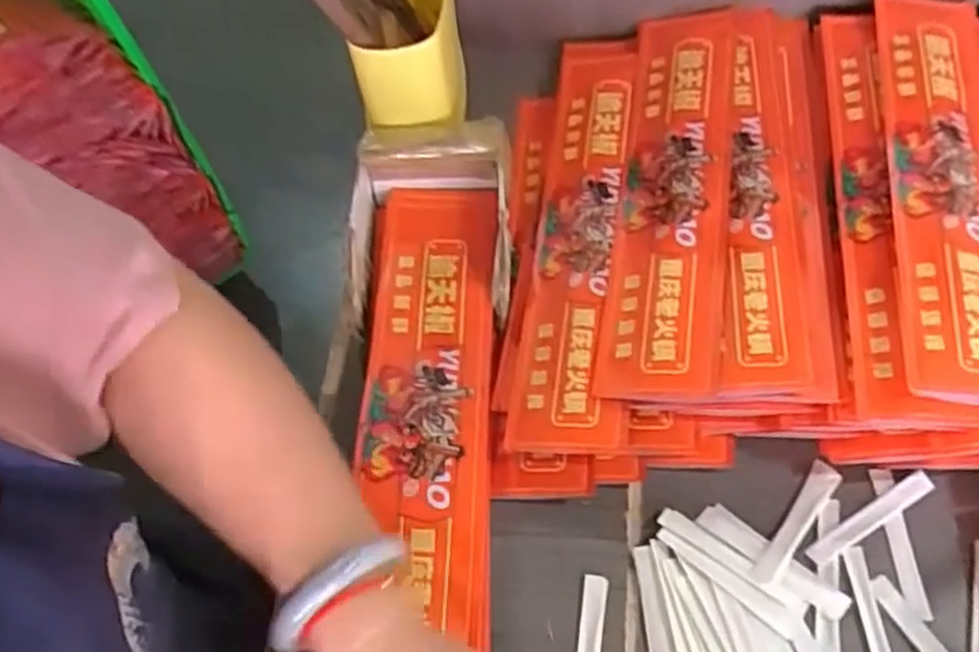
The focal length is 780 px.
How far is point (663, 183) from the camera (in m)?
0.526
